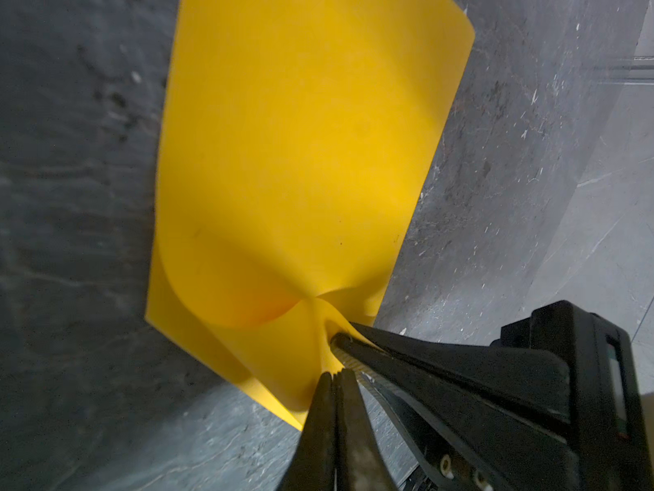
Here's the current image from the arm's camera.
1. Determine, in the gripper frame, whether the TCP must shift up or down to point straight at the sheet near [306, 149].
up
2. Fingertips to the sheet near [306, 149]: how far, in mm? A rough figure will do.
75 millimetres
